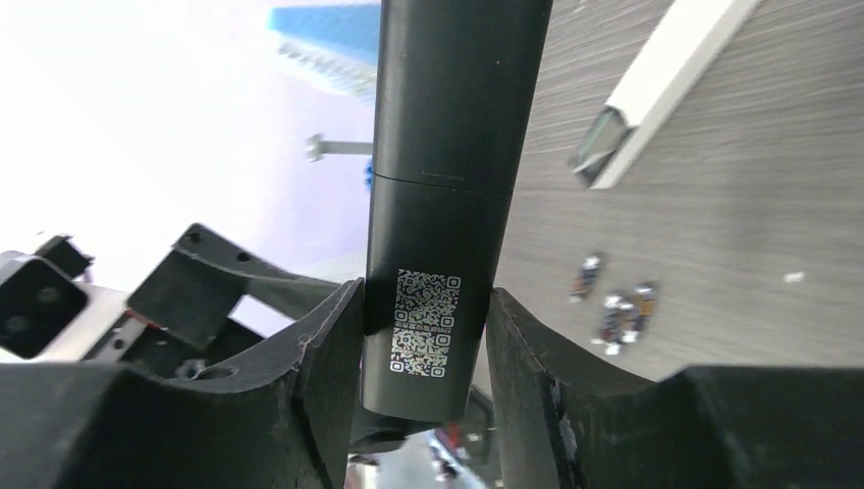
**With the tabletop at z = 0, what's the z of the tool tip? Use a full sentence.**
To bring its tips level with the tabletop, the hand must descend 19.8 centimetres.

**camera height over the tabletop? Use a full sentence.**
The lens's height over the tabletop is 26.3 centimetres.

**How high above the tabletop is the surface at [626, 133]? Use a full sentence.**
Measured up from the tabletop, the surface at [626, 133] is at 2.4 centimetres.

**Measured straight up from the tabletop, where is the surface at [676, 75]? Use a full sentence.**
The surface at [676, 75] is 2.0 centimetres above the tabletop.

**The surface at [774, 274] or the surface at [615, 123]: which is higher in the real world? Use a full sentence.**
The one that's higher is the surface at [615, 123].

